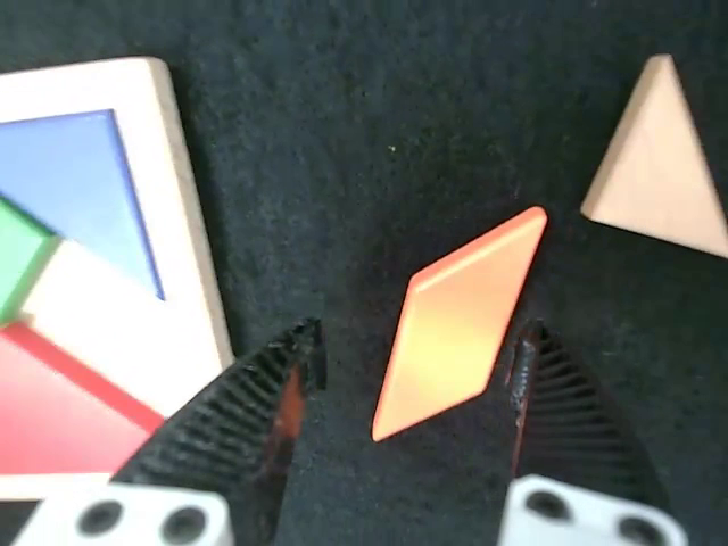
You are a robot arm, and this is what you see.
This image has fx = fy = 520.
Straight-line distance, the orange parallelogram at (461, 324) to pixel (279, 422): 2.1 in.
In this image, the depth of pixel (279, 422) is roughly 3.8 in.
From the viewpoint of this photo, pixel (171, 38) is 4.6 in away.
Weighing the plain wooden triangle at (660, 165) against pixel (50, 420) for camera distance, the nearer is the plain wooden triangle at (660, 165).
